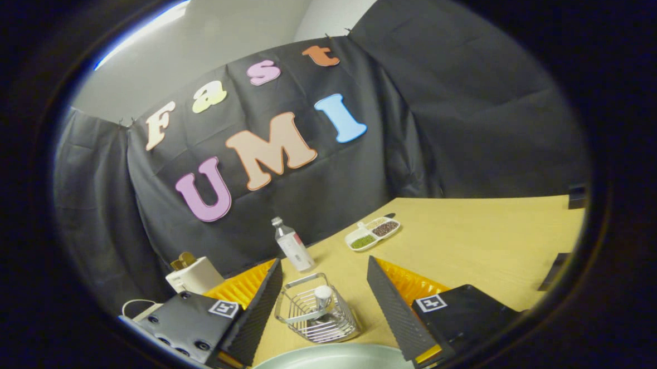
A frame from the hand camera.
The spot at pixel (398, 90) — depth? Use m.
Roughly 0.824 metres from the viewpoint.
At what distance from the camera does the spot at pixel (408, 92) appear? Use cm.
Approximately 77.3 centimetres.
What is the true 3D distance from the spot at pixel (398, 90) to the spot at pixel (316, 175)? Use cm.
~69.4 centimetres
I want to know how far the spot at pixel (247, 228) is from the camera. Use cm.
I'd estimate 83.7 centimetres.
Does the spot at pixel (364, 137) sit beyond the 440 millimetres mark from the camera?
yes
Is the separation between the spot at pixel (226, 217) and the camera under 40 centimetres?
no
